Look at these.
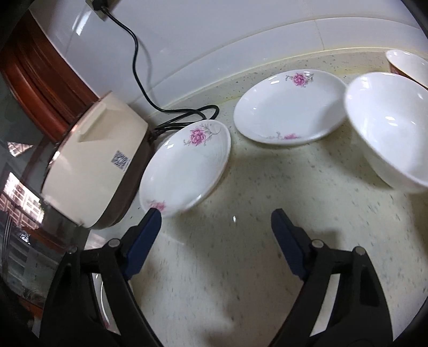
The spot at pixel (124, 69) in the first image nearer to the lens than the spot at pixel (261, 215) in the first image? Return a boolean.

False

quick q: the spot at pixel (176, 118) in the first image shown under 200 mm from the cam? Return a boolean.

False

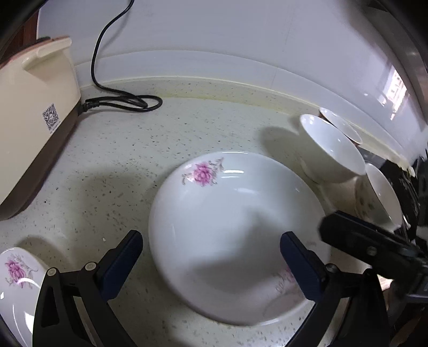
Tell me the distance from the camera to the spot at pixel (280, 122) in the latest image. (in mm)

284 mm

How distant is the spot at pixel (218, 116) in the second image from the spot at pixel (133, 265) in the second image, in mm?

239 mm

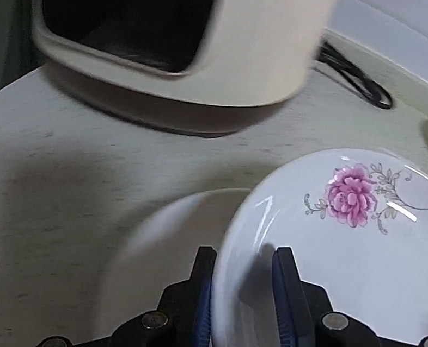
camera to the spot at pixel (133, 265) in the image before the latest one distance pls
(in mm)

86 mm

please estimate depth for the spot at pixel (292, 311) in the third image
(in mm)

82 mm

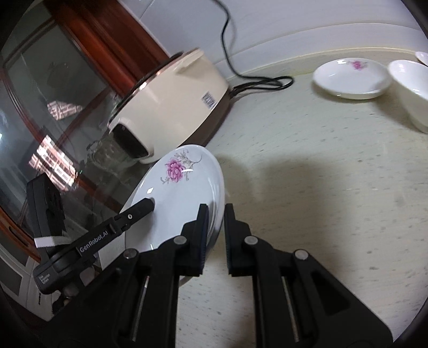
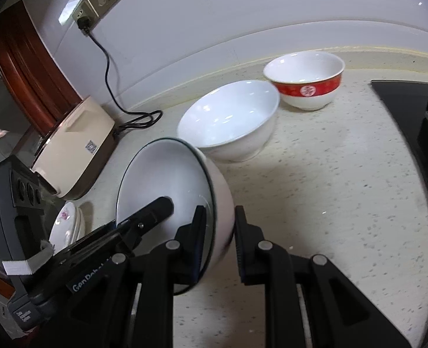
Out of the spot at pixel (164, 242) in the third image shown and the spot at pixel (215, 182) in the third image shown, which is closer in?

The spot at pixel (164, 242) in the third image shown

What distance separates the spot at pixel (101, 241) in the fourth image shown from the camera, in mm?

107 mm

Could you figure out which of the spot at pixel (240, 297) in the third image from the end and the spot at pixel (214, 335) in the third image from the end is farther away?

The spot at pixel (240, 297) in the third image from the end

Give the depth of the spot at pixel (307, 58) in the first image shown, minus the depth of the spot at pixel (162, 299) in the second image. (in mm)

85 mm

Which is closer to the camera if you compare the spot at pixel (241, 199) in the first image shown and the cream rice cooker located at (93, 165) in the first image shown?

The spot at pixel (241, 199) in the first image shown

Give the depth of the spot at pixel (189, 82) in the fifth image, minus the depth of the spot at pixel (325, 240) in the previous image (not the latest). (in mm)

256 mm

